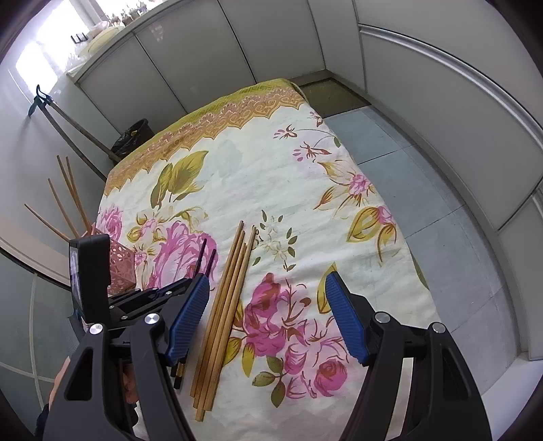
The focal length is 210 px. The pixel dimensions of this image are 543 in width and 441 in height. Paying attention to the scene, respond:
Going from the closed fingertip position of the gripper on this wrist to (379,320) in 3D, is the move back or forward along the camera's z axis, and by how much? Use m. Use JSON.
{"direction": "back", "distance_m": 0.063}

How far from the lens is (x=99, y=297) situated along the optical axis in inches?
4.49

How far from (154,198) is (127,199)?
10.4 centimetres

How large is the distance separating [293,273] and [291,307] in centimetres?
3.8

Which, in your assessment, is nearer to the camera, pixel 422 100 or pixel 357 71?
pixel 422 100

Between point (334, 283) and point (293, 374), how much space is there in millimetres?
138

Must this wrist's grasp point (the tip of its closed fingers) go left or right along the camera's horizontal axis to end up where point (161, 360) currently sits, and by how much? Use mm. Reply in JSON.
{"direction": "left", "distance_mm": 38}

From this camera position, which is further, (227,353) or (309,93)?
(309,93)

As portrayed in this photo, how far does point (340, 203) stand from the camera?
0.801ft

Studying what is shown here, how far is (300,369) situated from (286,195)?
0.697 feet

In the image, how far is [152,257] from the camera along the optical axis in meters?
0.30

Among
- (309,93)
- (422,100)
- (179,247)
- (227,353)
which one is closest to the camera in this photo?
(227,353)

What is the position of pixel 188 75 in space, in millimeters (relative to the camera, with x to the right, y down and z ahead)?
(-391, -736, 786)

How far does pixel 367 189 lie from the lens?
0.24m

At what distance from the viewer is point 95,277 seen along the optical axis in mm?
114

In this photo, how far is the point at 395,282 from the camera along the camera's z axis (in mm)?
179

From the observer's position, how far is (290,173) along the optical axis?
29.3 cm

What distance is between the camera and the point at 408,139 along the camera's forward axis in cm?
62.7

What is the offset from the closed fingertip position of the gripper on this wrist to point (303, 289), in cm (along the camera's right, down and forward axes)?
(3.7, 3.1, 8.0)

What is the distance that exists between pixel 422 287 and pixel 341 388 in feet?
0.42

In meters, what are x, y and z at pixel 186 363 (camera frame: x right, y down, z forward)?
(-0.101, 0.171, 0.204)

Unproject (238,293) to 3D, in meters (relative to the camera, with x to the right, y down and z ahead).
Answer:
(-0.033, 0.078, 0.228)

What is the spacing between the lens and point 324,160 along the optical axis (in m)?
0.29

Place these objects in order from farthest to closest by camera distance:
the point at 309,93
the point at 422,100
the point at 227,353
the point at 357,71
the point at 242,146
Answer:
the point at 309,93
the point at 357,71
the point at 422,100
the point at 242,146
the point at 227,353

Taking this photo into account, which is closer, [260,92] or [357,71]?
[260,92]

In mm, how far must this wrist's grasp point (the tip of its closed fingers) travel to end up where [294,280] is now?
95

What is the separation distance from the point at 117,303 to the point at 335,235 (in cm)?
25.2
